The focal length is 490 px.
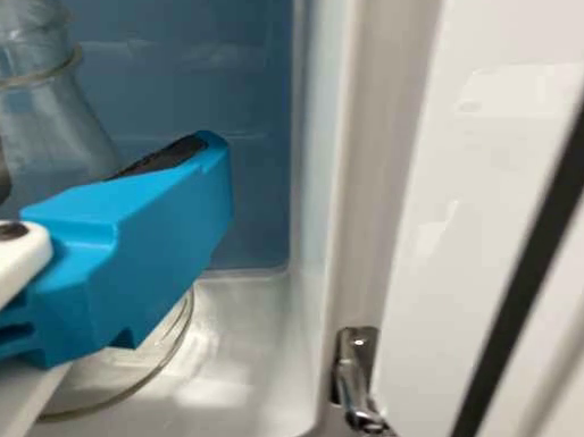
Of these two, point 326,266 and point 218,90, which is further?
point 218,90

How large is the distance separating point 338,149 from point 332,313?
50 millimetres

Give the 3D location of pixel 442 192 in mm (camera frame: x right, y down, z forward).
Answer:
(28, -5, 91)

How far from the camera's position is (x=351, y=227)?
0.380ft

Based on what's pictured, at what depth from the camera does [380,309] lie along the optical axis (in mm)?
131

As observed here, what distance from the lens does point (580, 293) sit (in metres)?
0.071

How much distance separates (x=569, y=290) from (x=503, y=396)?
0.091ft

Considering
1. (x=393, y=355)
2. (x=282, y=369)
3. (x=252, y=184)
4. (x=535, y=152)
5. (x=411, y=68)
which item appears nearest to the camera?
(x=535, y=152)

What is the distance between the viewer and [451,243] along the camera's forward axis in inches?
3.61

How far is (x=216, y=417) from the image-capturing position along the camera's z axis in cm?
17.0

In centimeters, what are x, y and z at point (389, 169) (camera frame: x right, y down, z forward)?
(2.1, -1.0, 10.4)

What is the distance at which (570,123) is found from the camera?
65 mm

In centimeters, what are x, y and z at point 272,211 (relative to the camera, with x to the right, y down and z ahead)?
(-1.1, -0.4, 26.4)

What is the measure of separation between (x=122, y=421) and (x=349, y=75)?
13.9cm

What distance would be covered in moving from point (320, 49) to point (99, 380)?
139 mm

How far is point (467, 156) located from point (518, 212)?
0.013m

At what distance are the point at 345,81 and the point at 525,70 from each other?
0.037 m

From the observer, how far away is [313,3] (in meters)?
0.135

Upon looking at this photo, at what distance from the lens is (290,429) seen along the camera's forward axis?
6.50 inches

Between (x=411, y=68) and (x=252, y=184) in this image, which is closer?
(x=411, y=68)

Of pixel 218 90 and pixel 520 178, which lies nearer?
pixel 520 178

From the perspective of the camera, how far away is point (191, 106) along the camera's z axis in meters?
0.323

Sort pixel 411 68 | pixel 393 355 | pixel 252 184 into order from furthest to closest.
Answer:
pixel 252 184 → pixel 393 355 → pixel 411 68
